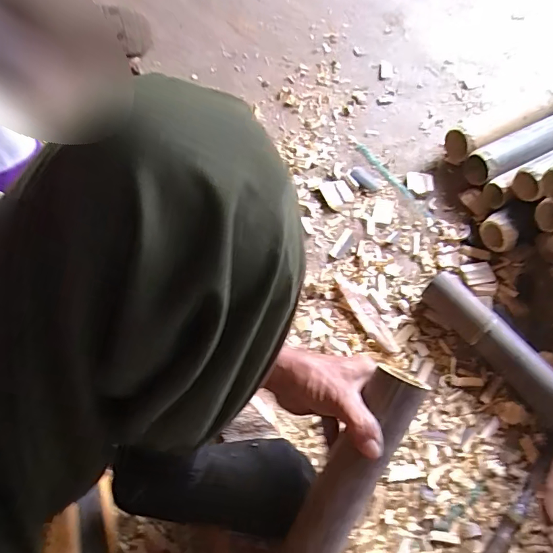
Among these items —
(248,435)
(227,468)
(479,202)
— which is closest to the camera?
(227,468)

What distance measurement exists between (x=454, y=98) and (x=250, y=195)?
92.2 cm

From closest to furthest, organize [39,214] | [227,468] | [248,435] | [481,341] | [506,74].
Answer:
1. [39,214]
2. [227,468]
3. [248,435]
4. [481,341]
5. [506,74]

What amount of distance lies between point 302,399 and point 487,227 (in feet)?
1.55

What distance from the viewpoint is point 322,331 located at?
652 millimetres

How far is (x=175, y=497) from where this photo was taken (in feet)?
1.49

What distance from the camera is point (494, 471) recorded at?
1.782 feet

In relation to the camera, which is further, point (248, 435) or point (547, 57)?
point (547, 57)

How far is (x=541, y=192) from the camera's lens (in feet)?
2.14

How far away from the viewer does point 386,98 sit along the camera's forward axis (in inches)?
35.96

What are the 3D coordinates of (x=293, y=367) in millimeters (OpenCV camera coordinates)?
(18, 89, 414)

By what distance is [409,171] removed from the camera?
808mm

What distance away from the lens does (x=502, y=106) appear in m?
0.89

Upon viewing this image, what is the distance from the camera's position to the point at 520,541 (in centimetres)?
50.5

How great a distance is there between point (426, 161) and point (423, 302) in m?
0.32

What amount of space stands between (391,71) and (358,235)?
1.428 feet

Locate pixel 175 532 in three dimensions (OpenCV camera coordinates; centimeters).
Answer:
(-12.1, 31.2, 52.1)

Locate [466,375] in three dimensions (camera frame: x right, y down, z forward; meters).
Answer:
(0.283, 0.148, 0.607)

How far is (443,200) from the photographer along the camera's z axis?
77.5 centimetres

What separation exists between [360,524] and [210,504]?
0.20m

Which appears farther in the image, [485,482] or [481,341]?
[481,341]

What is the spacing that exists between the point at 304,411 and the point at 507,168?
1.928 feet
